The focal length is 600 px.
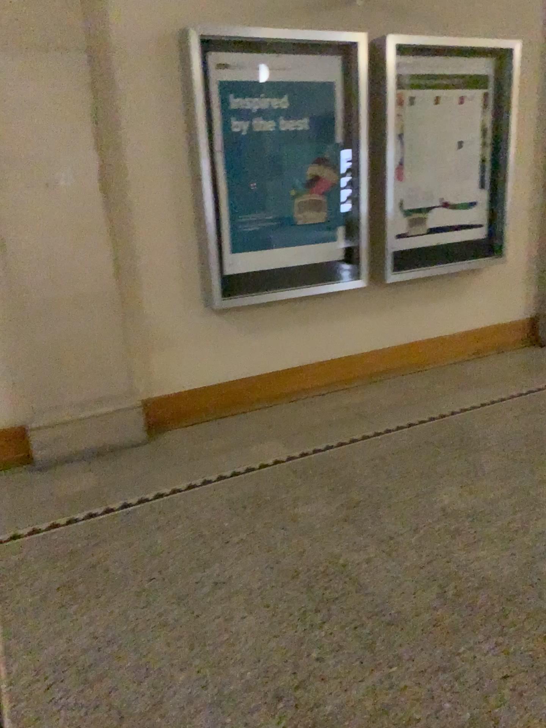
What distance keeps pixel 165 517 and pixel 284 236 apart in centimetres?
185

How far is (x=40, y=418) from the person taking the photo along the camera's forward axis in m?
3.23

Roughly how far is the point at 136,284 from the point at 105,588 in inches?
67.9

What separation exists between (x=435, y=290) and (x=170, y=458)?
2.34 metres

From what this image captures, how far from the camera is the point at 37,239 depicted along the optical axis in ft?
9.90

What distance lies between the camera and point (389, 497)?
2.78 m

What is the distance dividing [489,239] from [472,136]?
0.74 metres

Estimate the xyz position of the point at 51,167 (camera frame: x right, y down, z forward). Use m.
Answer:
(-1.09, -0.93, 2.97)

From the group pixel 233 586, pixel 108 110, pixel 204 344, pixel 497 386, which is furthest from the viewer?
pixel 497 386

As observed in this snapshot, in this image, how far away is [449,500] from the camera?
272 cm

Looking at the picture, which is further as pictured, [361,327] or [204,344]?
[361,327]

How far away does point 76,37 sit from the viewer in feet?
9.62

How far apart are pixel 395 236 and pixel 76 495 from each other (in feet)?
8.53

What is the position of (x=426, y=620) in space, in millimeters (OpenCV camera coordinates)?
(521, 888, 2023)

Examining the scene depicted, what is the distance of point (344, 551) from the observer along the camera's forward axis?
2.40 metres

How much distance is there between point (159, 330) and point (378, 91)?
202 cm

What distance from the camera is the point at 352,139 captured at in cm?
378

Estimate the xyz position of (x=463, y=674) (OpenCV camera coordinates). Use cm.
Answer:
(57, 95, 180)

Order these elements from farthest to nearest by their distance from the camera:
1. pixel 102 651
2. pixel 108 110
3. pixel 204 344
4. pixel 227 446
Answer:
1. pixel 204 344
2. pixel 227 446
3. pixel 108 110
4. pixel 102 651

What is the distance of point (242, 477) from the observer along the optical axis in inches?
120

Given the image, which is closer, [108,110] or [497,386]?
[108,110]

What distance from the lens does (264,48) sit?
132 inches

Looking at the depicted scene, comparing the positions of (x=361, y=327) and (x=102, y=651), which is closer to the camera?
(x=102, y=651)
